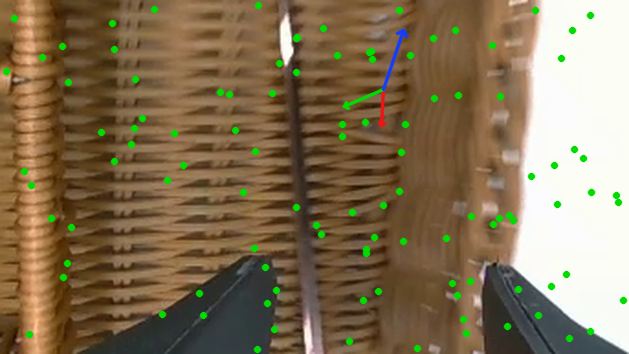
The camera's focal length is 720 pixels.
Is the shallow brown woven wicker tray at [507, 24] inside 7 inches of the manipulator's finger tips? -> yep
